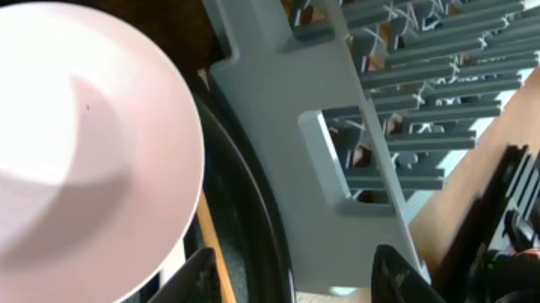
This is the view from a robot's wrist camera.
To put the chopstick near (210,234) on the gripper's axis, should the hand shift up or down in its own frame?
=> You'd move down.
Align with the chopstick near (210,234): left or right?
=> For the chopstick near (210,234), it's left.
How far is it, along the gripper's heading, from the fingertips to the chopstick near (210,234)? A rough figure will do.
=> Approximately 14 centimetres.
